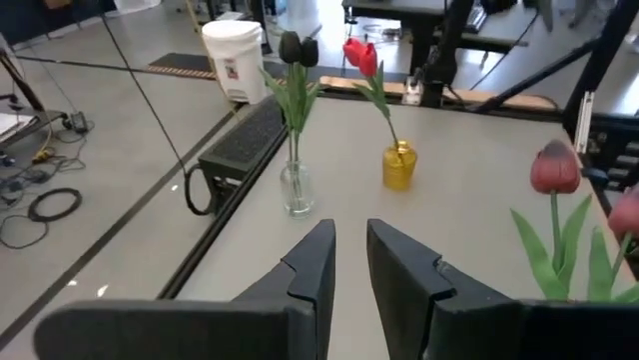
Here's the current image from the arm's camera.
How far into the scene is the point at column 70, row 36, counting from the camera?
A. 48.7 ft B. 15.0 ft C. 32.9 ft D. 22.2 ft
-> B
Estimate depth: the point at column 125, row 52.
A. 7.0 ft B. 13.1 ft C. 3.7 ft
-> B
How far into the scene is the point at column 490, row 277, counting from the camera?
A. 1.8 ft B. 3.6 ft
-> A
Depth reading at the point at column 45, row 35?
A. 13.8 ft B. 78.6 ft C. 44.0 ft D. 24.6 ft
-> A
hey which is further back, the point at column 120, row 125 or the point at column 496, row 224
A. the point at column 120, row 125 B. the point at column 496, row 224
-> A
